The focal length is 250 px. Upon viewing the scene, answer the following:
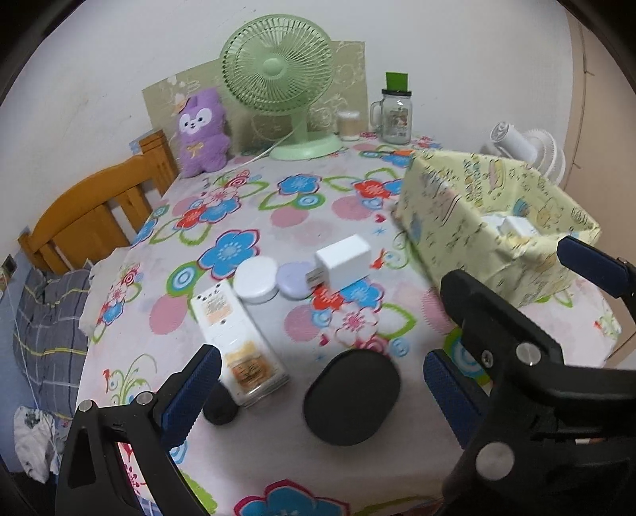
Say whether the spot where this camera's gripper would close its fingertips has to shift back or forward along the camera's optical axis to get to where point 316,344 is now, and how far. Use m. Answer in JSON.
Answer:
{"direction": "forward", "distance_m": 0.065}

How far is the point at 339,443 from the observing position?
12.4 centimetres

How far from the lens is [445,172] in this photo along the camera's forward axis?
232 mm

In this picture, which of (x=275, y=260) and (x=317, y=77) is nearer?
(x=275, y=260)

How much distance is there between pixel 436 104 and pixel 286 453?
85.3 cm

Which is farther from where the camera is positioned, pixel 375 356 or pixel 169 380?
pixel 375 356

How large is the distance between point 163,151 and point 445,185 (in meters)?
0.658

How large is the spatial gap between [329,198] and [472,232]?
0.805 ft

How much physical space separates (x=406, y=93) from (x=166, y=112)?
604mm

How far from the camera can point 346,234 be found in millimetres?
285

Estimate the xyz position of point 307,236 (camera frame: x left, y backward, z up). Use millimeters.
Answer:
(16, -290, 49)

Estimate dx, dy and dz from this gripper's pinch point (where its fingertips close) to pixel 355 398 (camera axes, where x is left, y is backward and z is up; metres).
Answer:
(-0.023, -0.013, -0.044)

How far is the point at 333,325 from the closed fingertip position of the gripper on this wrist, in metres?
0.077

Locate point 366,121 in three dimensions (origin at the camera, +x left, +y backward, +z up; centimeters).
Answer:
(-12.9, -57.7, 44.0)

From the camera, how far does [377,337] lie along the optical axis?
0.634 feet

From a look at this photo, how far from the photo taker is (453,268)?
0.172m

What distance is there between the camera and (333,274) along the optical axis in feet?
0.690

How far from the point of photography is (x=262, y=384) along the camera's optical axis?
0.515 feet

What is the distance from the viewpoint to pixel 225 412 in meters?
0.155

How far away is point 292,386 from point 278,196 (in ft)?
0.962

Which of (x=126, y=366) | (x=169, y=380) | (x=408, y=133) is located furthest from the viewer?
(x=408, y=133)

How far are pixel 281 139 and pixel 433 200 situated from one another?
46.4cm

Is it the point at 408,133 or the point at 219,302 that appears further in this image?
the point at 408,133

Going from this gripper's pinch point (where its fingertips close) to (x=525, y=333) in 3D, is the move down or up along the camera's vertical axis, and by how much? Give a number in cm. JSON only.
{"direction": "up", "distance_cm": 2.1}

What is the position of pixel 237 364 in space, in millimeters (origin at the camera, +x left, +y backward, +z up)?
(62, -167, -65)

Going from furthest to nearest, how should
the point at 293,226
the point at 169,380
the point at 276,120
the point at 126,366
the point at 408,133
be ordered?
the point at 276,120 → the point at 408,133 → the point at 293,226 → the point at 126,366 → the point at 169,380

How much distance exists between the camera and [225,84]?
0.329 meters
